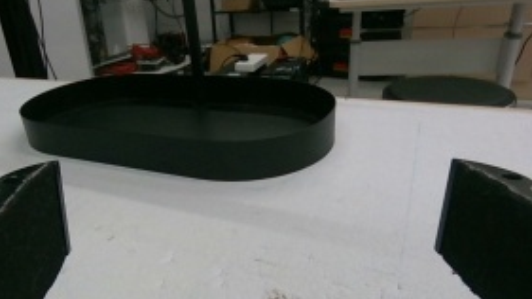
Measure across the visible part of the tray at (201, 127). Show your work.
True span ≈ 25.3 cm
Edge pixels: (25, 127), (334, 127)
Span in the image = 334 − 25 = 309 px
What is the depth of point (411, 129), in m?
0.33
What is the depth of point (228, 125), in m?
0.38
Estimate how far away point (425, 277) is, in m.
0.18
